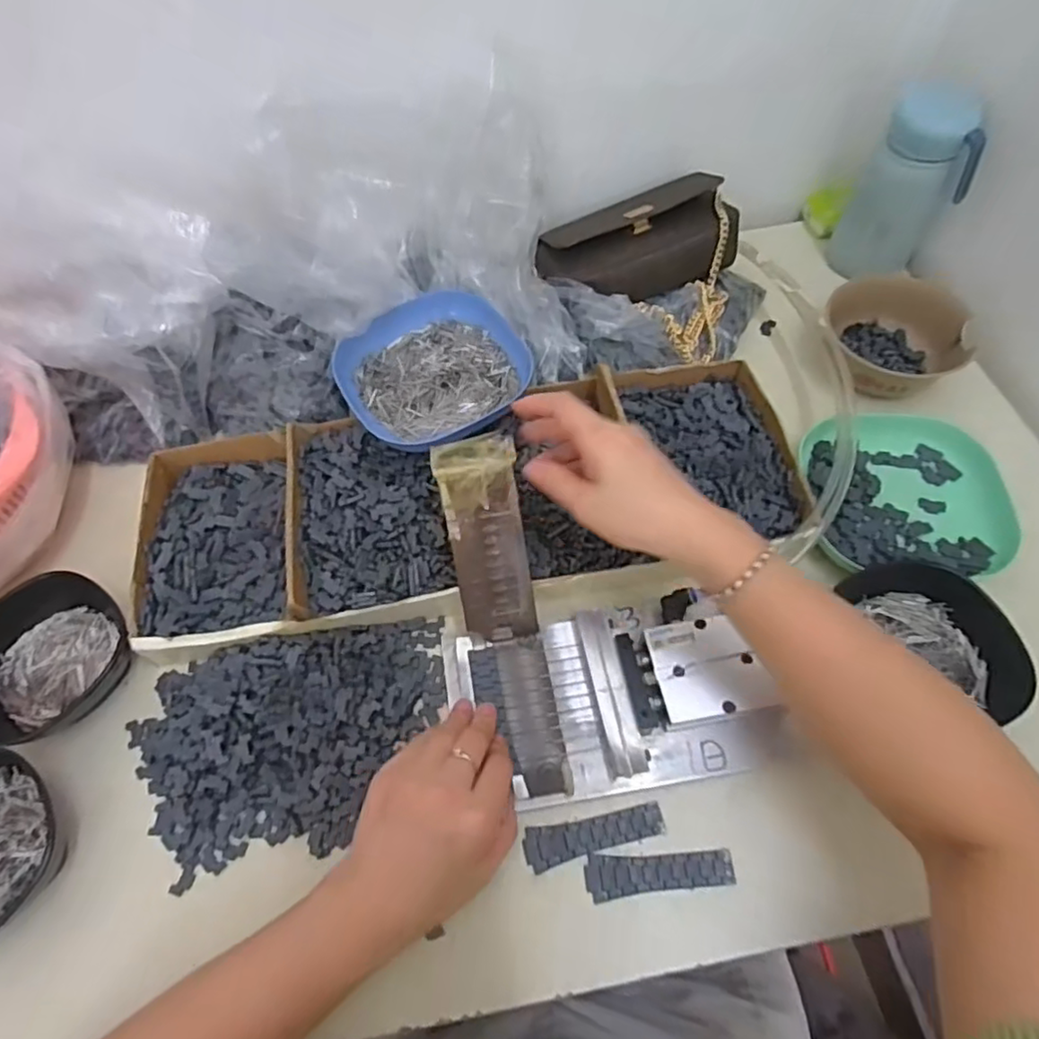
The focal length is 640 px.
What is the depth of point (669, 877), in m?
0.374
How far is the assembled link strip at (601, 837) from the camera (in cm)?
39.1
